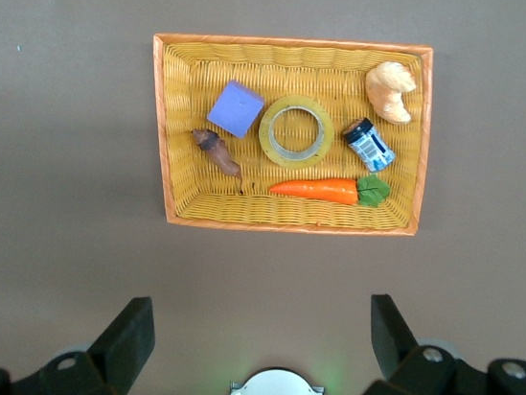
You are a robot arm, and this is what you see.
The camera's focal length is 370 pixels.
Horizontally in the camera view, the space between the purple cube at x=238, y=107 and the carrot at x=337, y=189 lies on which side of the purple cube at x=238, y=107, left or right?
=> right
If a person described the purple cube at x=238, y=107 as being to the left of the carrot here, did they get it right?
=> yes
